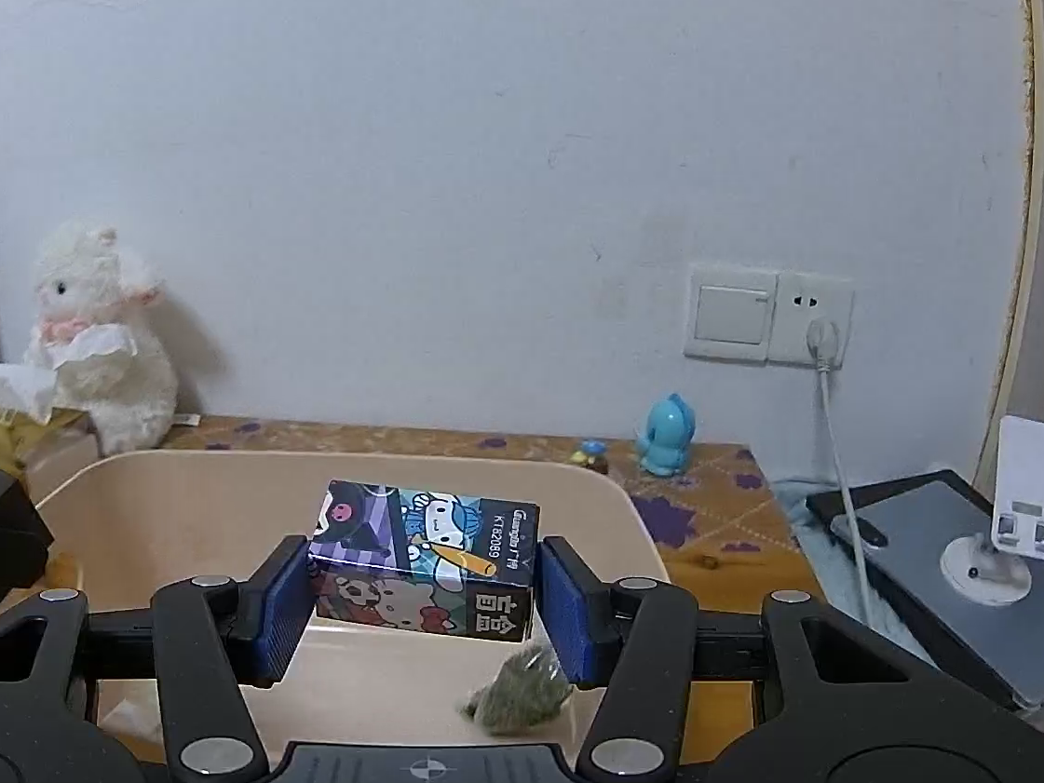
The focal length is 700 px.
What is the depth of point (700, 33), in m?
0.535
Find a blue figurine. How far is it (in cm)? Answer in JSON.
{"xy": [666, 435], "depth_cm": 58.9}
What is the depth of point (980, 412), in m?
0.608
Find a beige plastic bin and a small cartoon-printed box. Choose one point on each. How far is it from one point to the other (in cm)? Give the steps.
Beige plastic bin: at (143, 522), depth ≈ 39.2 cm
Small cartoon-printed box: at (392, 556), depth ≈ 13.3 cm
Gap across the image ≈ 17.0 cm
Depth gap = 39.2 − 13.3 = 25.9 cm
Straight-line distance = √(gap across the image² + depth gap²) = √(17.0² + 25.9²) = 31.0 cm
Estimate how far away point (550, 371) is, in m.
0.674
